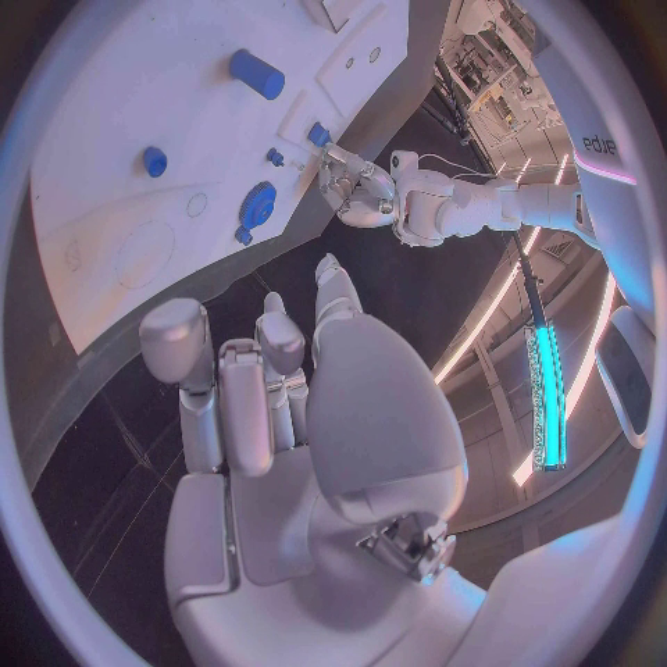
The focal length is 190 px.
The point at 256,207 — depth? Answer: 21.5 cm
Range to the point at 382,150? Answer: 56.2 cm
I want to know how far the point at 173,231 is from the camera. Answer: 13.3 cm
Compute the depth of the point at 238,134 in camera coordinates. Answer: 12.0 cm
